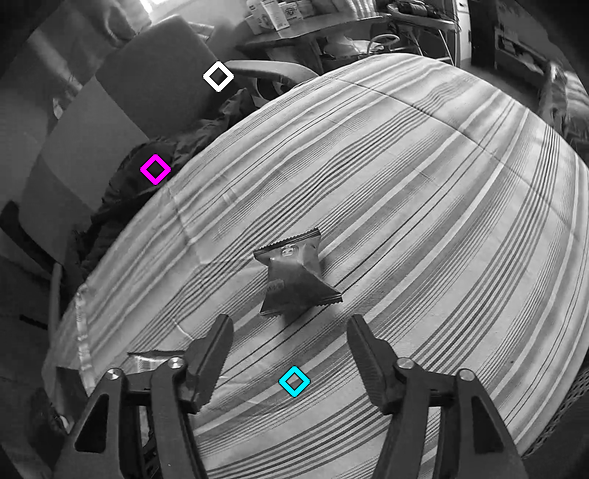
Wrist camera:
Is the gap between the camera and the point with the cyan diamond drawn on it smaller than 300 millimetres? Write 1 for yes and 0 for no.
1
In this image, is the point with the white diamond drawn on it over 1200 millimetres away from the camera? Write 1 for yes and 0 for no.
0
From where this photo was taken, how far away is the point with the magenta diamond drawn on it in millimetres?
385 millimetres.
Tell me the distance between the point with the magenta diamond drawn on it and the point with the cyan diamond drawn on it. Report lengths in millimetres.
458 millimetres.
